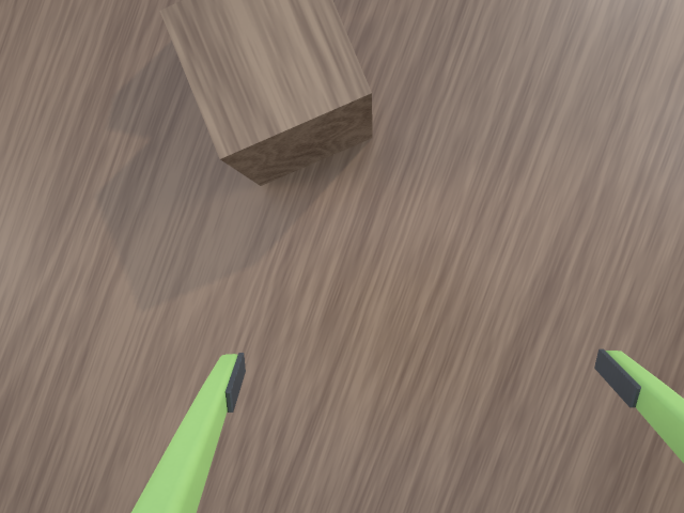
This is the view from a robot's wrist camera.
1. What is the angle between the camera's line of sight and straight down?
4°
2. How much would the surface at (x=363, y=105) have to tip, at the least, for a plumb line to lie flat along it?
0°
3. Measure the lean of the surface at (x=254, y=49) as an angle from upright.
90°
